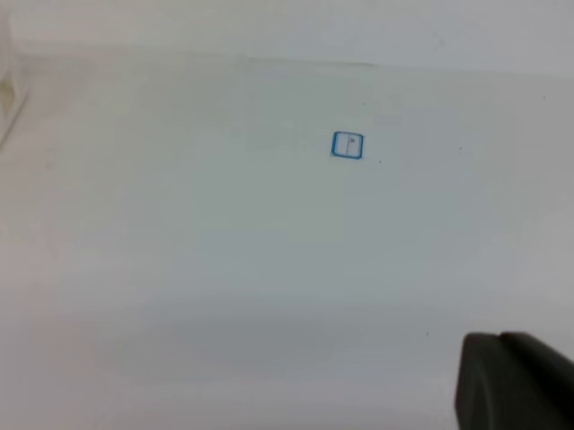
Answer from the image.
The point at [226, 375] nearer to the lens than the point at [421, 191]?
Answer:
Yep.
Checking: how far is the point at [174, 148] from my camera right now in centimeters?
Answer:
39.7
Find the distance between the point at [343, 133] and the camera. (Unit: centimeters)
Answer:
43.6
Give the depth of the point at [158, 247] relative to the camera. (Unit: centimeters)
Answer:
32.3
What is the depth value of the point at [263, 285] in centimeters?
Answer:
31.1
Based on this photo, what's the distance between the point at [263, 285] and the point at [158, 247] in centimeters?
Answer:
6.7
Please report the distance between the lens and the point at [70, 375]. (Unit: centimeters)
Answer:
25.7
